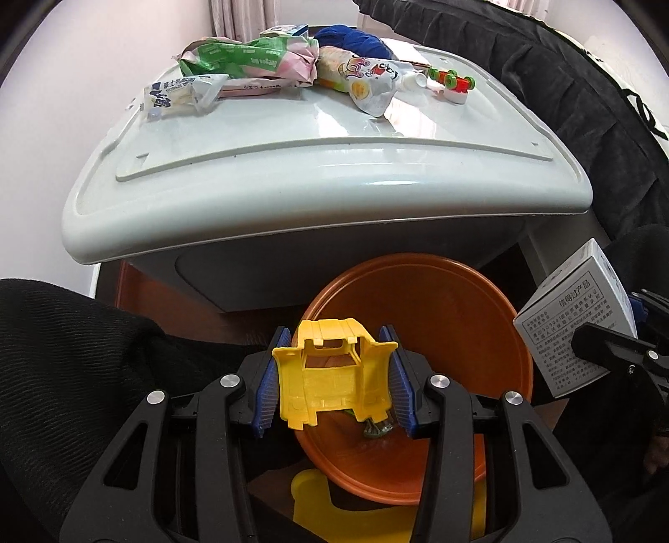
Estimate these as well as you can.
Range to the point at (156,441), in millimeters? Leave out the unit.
45
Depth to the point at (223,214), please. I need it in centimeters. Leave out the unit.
14.7
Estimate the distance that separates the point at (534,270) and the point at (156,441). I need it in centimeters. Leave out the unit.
60.4
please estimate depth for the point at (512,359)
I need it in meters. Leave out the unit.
0.218
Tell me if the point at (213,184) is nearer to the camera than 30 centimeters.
Yes
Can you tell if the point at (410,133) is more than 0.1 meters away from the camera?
Yes
